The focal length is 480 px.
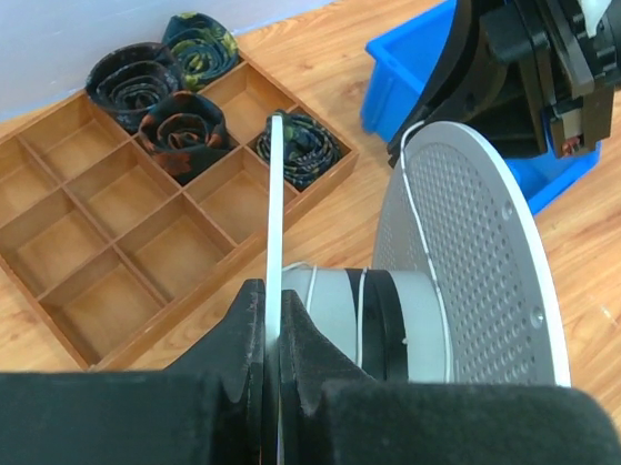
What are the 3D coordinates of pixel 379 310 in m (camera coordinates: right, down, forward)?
(0.024, 0.027, 0.169)

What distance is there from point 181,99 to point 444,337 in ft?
1.376

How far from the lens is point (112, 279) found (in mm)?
466

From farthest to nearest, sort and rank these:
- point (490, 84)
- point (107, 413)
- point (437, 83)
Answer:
point (437, 83)
point (490, 84)
point (107, 413)

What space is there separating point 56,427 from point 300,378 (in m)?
0.050

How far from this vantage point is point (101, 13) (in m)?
0.503

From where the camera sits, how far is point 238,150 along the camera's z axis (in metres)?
0.501

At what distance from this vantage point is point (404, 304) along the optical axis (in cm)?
16.9

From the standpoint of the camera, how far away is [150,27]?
0.552 metres

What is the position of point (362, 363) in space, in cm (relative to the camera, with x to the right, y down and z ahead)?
(1.7, 4.3, 15.8)

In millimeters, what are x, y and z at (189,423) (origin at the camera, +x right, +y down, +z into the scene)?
(-8, 13, 32)

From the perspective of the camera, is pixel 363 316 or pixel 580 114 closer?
pixel 363 316

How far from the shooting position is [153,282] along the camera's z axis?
18.56 inches

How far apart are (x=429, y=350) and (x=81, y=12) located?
20.19 inches

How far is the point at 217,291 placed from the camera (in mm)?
480

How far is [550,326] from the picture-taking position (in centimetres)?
11.1

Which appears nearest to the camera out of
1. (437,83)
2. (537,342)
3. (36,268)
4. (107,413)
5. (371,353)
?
(107,413)

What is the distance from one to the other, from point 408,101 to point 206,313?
30.3 centimetres

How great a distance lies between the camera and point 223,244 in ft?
1.550

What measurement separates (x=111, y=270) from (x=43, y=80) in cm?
24.6

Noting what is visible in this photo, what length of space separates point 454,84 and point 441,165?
0.260ft

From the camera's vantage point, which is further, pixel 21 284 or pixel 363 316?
pixel 21 284

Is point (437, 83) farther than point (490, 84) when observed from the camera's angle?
Yes
